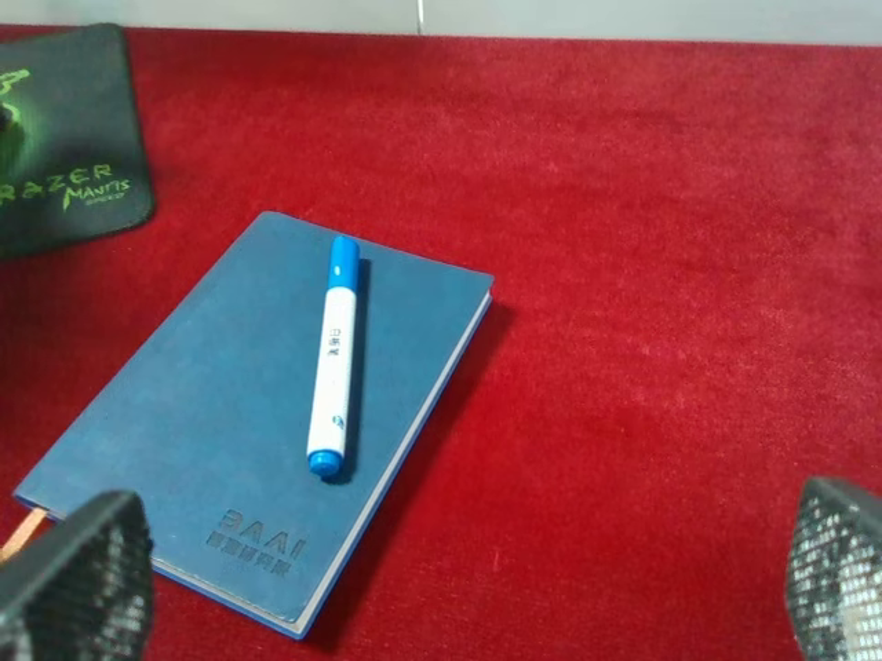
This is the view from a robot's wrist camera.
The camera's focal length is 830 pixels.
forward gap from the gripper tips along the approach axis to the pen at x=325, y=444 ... 23.0 cm.
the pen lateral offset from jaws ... 5.4 cm to the left.
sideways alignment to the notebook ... 12.1 cm to the left.
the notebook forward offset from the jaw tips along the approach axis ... 25.9 cm.
